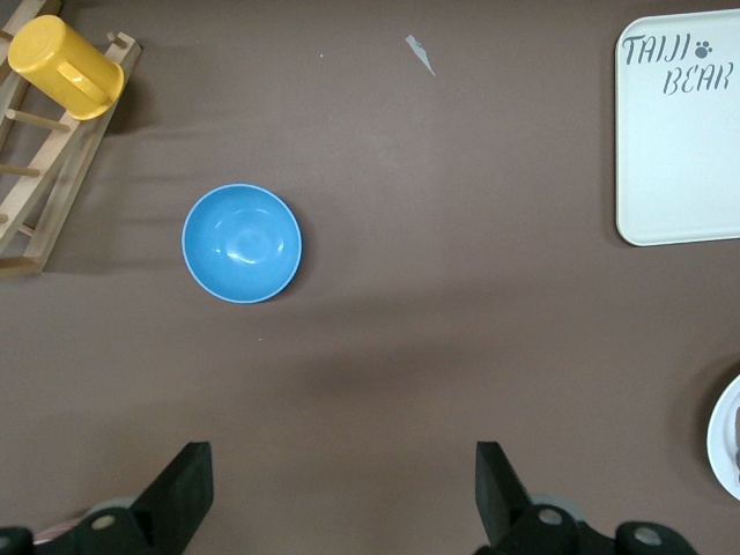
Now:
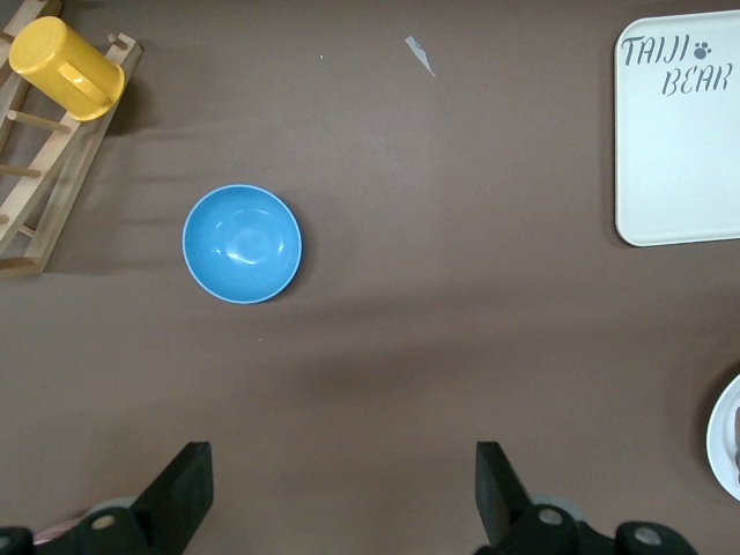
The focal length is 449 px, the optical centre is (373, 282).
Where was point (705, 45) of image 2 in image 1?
[706, 44]
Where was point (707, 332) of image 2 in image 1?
[707, 332]
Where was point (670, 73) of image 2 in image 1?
[670, 72]
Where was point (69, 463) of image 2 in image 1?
[69, 462]
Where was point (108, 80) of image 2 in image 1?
[107, 79]
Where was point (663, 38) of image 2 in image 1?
[664, 37]
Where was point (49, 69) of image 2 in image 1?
[48, 68]
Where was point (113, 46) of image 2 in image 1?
[113, 45]
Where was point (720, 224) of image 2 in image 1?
[721, 224]
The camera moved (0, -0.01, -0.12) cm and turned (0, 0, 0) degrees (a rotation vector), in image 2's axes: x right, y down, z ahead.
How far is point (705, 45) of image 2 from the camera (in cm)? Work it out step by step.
In image 1: (706, 44)
Lens distortion: small
Without the rotation = (706, 44) rotated by (0, 0, 0) degrees = (706, 44)
Parallax in x = 706 - 705 = 1 px, too small to triangulate
Depth by eye ≈ 52.5 cm
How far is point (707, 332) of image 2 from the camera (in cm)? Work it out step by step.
In image 1: (707, 332)
Lens distortion: small
Without the rotation = (707, 332) rotated by (0, 0, 0) degrees = (707, 332)
Parallax in x = 707 - 707 = 0 px, too small to triangulate
Depth by eye ≈ 57.7 cm
